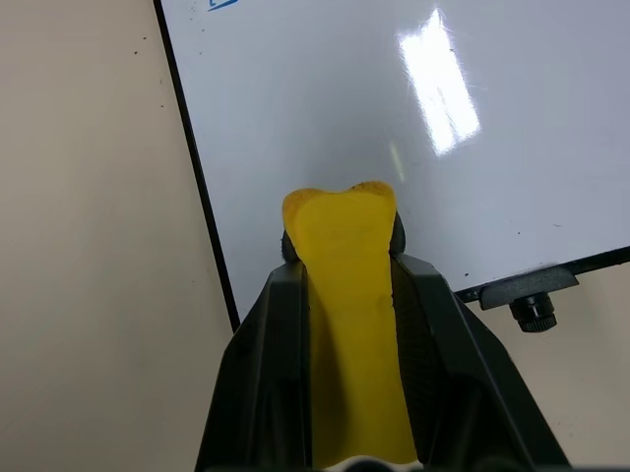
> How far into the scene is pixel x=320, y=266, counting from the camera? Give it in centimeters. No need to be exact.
9 cm
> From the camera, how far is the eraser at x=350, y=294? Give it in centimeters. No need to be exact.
9 cm
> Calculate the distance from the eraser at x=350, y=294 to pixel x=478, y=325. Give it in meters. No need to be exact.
0.03 m
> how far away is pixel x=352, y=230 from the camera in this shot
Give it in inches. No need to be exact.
4 in
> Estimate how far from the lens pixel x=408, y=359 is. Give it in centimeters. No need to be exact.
8 cm
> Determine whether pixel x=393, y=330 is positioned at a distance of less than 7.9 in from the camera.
yes
